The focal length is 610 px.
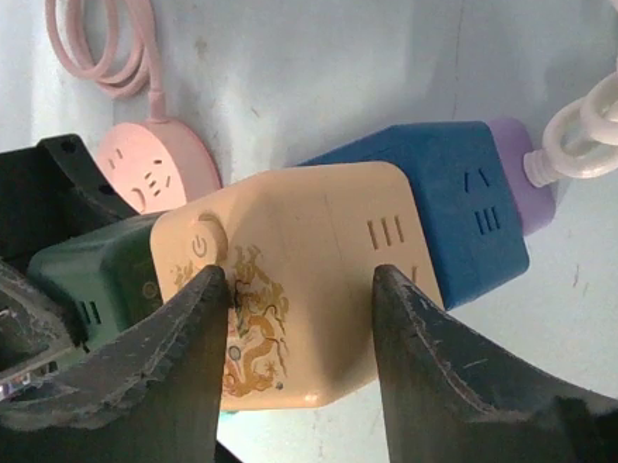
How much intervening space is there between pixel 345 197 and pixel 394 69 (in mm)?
144

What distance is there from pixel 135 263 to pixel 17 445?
0.518ft

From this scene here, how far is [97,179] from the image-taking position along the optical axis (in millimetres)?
296

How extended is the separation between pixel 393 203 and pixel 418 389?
85mm

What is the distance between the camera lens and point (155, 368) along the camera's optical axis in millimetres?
86

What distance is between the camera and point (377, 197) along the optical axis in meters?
0.162

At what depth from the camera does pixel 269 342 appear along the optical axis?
143mm

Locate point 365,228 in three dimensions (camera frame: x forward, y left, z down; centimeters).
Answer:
(15.5, -1.4, -0.1)

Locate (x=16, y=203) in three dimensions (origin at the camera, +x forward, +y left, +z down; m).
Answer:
(0.280, 0.137, -0.013)

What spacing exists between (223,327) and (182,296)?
0.018 meters

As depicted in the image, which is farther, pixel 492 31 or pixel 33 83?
pixel 33 83

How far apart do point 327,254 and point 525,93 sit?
14.2 centimetres

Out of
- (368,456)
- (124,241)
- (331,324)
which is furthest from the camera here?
(368,456)

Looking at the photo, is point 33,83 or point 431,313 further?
point 33,83

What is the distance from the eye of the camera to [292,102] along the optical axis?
0.321 metres

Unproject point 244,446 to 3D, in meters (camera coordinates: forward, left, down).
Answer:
(0.421, 0.044, 0.147)

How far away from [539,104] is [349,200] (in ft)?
0.413

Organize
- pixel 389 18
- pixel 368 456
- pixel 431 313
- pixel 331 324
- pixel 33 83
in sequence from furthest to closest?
pixel 33 83 → pixel 368 456 → pixel 389 18 → pixel 331 324 → pixel 431 313

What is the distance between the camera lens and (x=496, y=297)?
0.273 m

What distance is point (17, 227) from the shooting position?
27.6 centimetres

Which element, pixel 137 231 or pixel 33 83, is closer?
pixel 137 231

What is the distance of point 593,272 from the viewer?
0.798 feet

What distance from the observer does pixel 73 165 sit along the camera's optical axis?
294mm
